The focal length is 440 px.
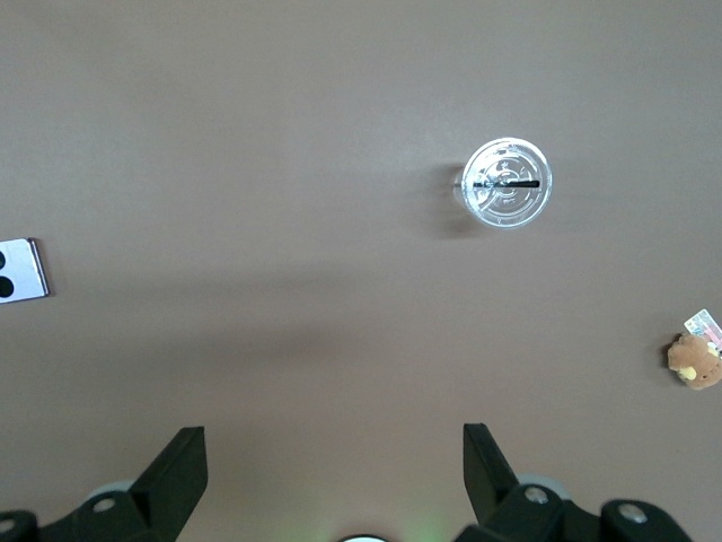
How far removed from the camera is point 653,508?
0.096 metres

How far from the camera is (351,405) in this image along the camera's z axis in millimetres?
663

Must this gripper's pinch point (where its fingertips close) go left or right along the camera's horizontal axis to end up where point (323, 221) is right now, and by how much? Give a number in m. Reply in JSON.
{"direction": "left", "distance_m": 0.047}

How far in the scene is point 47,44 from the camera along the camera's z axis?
585mm

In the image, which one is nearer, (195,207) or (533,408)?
(195,207)

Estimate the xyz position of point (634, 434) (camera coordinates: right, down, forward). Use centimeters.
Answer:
(41.7, 24.9, 66.7)

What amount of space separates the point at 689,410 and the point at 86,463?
940mm

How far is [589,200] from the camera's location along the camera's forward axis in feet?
2.007

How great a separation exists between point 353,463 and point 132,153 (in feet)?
1.844

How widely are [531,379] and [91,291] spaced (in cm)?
66.7

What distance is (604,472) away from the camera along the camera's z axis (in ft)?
2.221

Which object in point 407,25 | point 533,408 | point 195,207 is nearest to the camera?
point 407,25

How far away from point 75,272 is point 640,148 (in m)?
0.825

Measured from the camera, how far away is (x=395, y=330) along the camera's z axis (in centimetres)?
64.4

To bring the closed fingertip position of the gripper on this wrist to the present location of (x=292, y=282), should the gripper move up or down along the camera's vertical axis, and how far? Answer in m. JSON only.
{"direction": "up", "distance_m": 0.045}

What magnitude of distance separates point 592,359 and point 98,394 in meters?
0.751

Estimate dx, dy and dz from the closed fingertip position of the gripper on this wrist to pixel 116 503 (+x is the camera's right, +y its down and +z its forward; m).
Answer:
(-0.048, -0.005, -0.060)

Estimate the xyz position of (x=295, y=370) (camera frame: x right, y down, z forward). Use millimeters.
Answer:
(-103, 147, 655)

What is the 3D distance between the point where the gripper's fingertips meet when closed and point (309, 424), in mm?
538

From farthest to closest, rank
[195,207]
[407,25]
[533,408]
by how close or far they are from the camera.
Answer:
1. [533,408]
2. [195,207]
3. [407,25]

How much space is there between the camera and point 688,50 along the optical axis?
1.896 feet

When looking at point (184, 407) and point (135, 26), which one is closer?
point (135, 26)

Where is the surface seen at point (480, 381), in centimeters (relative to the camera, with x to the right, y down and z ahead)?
(17.4, 16.3, 65.5)

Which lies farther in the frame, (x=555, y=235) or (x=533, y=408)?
(x=533, y=408)

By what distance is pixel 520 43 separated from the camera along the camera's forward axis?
1.901 feet

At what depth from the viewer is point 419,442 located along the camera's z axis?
2.204 ft

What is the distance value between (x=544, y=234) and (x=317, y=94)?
372mm
